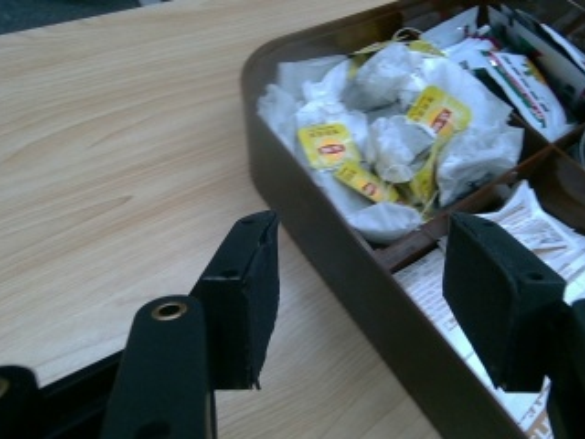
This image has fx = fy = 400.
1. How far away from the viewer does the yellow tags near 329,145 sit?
Roughly 210 millimetres
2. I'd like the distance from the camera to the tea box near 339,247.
Roughly 168 millimetres
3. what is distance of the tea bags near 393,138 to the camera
Roughly 183 millimetres
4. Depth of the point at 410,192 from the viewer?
Roughly 196 millimetres
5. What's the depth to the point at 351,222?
Roughly 167 millimetres
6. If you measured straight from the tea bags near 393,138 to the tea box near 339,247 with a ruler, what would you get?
Roughly 60 millimetres
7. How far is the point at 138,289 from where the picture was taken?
Roughly 200 millimetres
